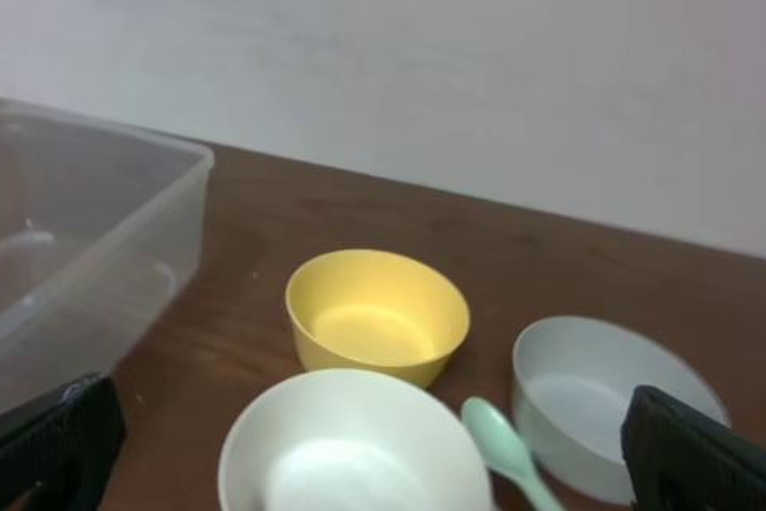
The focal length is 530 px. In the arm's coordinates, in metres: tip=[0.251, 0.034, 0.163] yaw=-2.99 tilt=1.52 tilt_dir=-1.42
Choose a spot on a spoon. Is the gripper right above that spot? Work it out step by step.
Spoon: at (497, 442)
Where the gripper would land: below the picture
Offset right in the picture ≈ 0.090 m
Offset up in the picture ≈ 0.147 m
Picture right, in the arm's axes = (cos(yaw), sin(yaw)) = (cos(-2.99), sin(-2.99)) = (-0.989, -0.151)
Picture up, in the arm's axes = (-sin(yaw), cos(yaw)) = (0.151, -0.989)
Move = offset right × picture right + offset up × picture up = 0.090 × (-0.989, -0.151) + 0.147 × (0.151, -0.989) = (-0.067, -0.159) m
Goal = tip + move = (0.251, 0.034) + (-0.067, -0.159) = (0.184, -0.125) m
Length of the move = √((-0.067)² + (-0.159)²) = 0.173 m
Lined up (within 0.02 m)? 0.173 ≥ 0.02, so no
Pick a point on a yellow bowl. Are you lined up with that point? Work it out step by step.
Yellow bowl: at (378, 313)
Where the gripper would land: below the picture
Offset right in the picture ≈ 0.021 m
Offset up in the picture ≈ 0.255 m
Picture right, in the arm's axes = (cos(yaw), sin(yaw)) = (cos(-2.99), sin(-2.99)) = (-0.989, -0.151)
Picture up, in the arm's axes = (-sin(yaw), cos(yaw)) = (0.151, -0.989)
Move = offset right × picture right + offset up × picture up = 0.021 × (-0.989, -0.151) + 0.255 × (0.151, -0.989) = (0.018, -0.255) m
Goal = tip + move = (0.251, 0.034) + (0.018, -0.255) = (0.269, -0.221) m
Length of the move = √(0.018² + (-0.255)²) = 0.256 m
Lined up (within 0.02 m)? 0.256 ≥ 0.02, so no
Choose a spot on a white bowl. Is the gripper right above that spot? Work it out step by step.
White bowl: at (349, 453)
Where the gripper would land: below the picture
Offset right in the picture ≈ 0.005 m
Offset up in the picture ≈ 0.129 m
Picture right, in the arm's axes = (cos(yaw), sin(yaw)) = (cos(-2.99), sin(-2.99)) = (-0.989, -0.151)
Picture up, in the arm's axes = (-sin(yaw), cos(yaw)) = (0.151, -0.989)
Move = offset right × picture right + offset up × picture up = 0.005 × (-0.989, -0.151) + 0.129 × (0.151, -0.989) = (0.015, -0.128) m
Goal = tip + move = (0.251, 0.034) + (0.015, -0.128) = (0.266, -0.094) m
Length of the move = √(0.015² + (-0.128)²) = 0.129 m
Lined up (within 0.02 m)? 0.129 ≥ 0.02, so no
